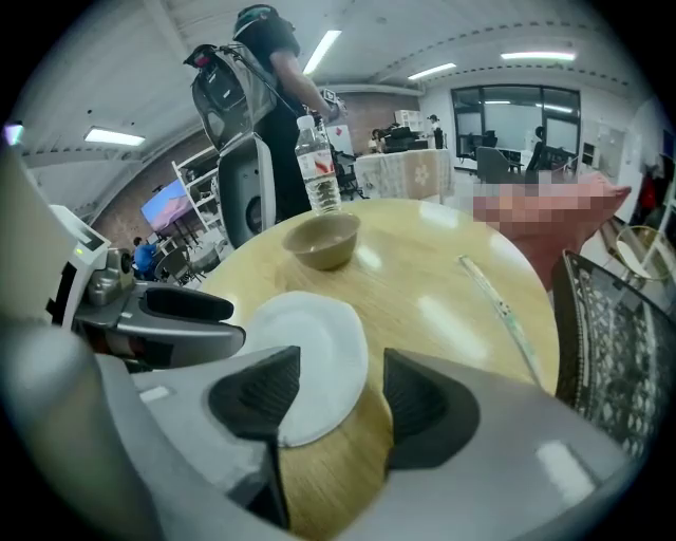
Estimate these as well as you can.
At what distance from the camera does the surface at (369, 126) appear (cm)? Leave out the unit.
331.1

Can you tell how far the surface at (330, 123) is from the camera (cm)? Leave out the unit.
301.0

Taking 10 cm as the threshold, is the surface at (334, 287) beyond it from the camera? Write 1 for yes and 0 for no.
1

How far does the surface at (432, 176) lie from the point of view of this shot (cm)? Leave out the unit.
126.5

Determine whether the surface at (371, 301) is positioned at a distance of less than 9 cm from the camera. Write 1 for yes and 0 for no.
0

